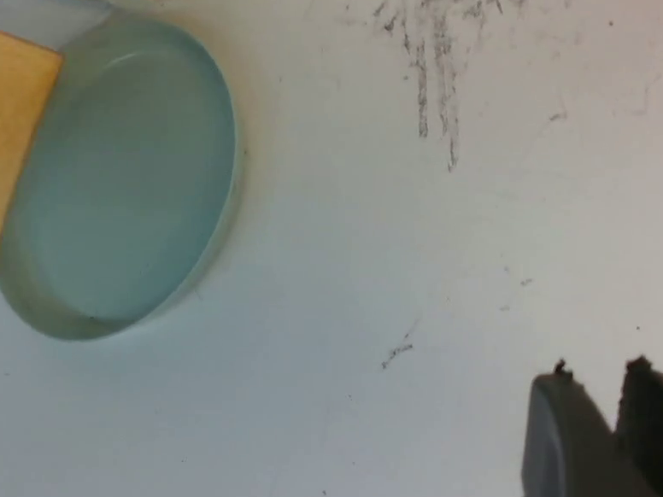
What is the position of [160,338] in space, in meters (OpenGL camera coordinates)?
(-0.092, -0.048, -0.411)

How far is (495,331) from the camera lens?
32.4 centimetres

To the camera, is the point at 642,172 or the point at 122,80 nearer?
the point at 642,172

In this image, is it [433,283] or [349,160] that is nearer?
[433,283]

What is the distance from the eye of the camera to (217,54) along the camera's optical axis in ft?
1.425

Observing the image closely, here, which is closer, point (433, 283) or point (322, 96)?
point (433, 283)

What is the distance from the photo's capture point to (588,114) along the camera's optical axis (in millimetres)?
325

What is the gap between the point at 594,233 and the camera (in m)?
0.314

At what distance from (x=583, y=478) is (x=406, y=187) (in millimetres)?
277

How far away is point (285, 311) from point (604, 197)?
153mm

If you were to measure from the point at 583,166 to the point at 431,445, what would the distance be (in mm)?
130

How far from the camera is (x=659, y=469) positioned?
0.095 meters

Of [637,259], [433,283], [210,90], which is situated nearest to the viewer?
[637,259]

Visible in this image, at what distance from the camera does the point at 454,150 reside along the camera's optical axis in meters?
0.351

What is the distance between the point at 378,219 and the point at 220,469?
14.4cm

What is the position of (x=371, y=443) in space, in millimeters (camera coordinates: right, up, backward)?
(17, -85, -340)

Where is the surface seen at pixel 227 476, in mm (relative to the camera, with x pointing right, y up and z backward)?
(-50, -110, -372)

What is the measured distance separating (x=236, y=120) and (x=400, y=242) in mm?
108

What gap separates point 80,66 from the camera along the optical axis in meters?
0.475

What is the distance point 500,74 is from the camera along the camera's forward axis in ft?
1.140

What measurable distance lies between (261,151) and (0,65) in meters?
0.140

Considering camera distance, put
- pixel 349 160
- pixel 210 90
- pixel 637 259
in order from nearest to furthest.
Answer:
pixel 637 259 < pixel 349 160 < pixel 210 90

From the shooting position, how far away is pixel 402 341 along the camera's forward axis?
1.126 feet
